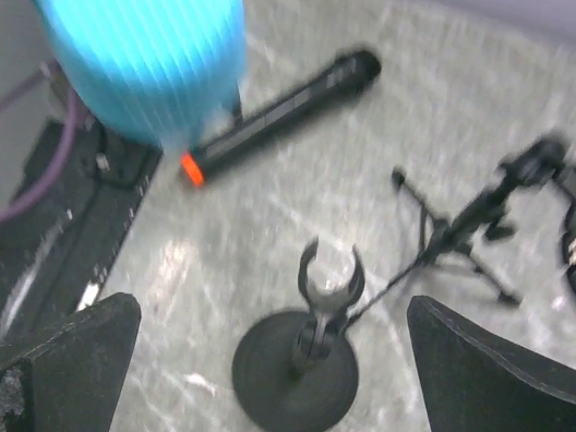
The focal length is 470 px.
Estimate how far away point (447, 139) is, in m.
0.529
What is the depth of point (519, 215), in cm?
50.4
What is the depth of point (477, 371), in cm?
9.5
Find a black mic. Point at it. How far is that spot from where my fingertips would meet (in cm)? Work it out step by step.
Where the fingertips would meet: at (269, 306), depth: about 14.9 cm
Black mic: at (280, 102), depth: about 49.4 cm
Ahead = object depth - fingertip depth = 49.4 - 14.9 = 34.5 cm
Right of the fingertips: about -0.1 cm
Down from the fingertips: about -17.0 cm
Distance = sqrt(ahead^2 + right^2 + down^2) = sqrt(34.5^2 + (-0.1)^2 + (-17.0)^2) = 38.5 cm
